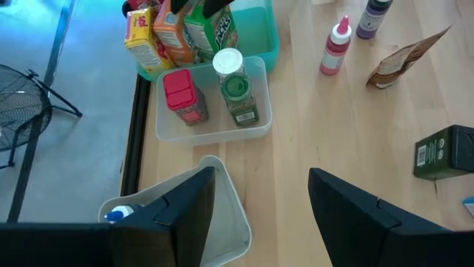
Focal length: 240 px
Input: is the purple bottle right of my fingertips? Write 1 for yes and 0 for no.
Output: 1
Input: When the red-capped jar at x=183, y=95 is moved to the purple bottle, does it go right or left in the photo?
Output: right
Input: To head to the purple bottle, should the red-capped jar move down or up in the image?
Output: up
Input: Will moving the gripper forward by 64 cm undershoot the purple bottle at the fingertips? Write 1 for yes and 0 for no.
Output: 0
